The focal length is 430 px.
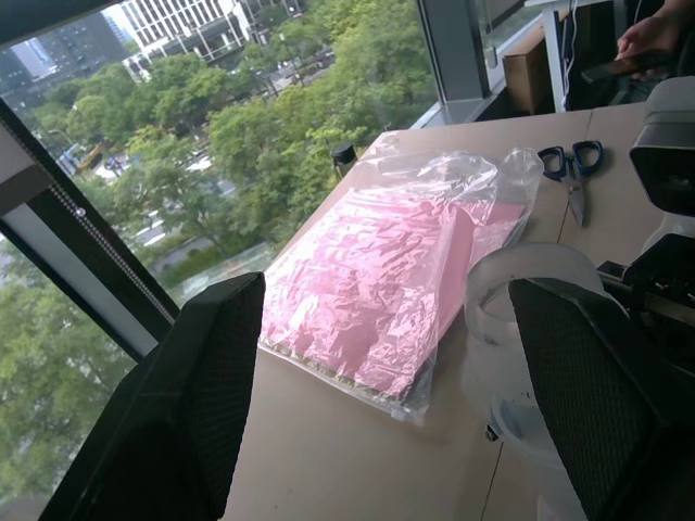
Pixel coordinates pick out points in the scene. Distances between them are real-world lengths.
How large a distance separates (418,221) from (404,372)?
0.22 meters

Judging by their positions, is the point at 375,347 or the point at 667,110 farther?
the point at 375,347

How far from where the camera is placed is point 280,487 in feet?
1.14

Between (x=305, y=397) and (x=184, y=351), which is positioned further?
(x=305, y=397)

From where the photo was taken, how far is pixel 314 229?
1.993 ft

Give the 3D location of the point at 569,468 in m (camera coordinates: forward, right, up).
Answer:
(0.078, 0.039, -0.038)

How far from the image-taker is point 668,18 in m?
0.77

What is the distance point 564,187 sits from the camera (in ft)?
1.65

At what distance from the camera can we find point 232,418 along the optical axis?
2.89 inches

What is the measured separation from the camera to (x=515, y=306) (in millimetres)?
105

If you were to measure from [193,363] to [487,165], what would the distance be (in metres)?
0.54

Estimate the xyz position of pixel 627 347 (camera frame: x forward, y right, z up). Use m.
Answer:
(0.066, 0.042, -0.013)

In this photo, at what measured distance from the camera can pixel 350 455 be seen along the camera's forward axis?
0.35 meters

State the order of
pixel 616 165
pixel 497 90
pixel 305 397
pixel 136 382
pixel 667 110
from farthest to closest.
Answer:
pixel 497 90 → pixel 616 165 → pixel 305 397 → pixel 667 110 → pixel 136 382

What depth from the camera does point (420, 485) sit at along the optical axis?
1.031ft

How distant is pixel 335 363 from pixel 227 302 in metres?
0.34

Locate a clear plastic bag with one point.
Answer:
(379, 283)

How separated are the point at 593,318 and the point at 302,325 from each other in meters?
0.41
